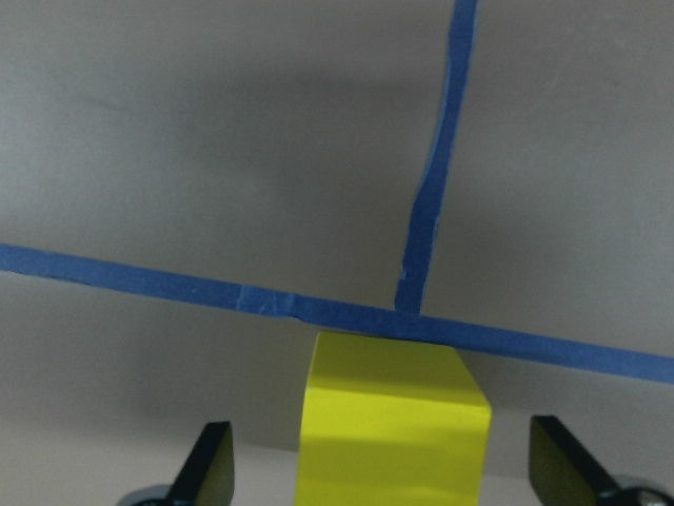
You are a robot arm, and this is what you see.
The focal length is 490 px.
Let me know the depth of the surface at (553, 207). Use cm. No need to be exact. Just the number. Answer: 17
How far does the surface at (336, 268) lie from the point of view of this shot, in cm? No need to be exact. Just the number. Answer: 17
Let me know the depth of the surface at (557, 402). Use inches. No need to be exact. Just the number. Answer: 7
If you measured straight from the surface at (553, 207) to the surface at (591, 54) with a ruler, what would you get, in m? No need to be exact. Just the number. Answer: 0.05
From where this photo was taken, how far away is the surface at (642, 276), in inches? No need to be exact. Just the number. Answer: 7
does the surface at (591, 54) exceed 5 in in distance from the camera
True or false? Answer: true
